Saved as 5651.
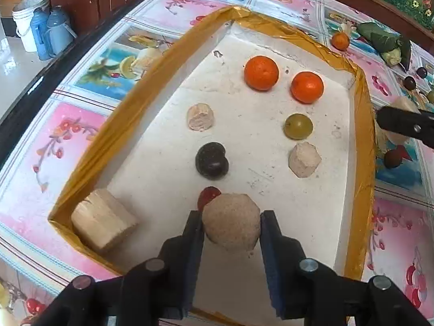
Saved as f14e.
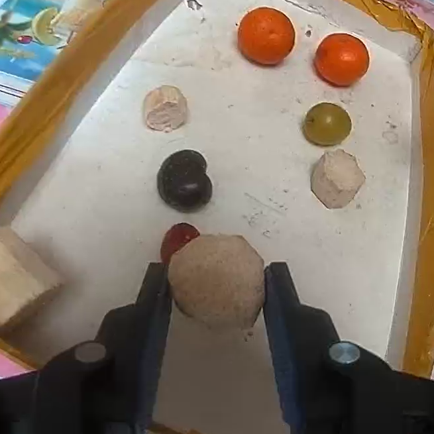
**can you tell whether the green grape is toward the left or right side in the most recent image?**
right

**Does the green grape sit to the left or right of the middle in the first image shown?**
right

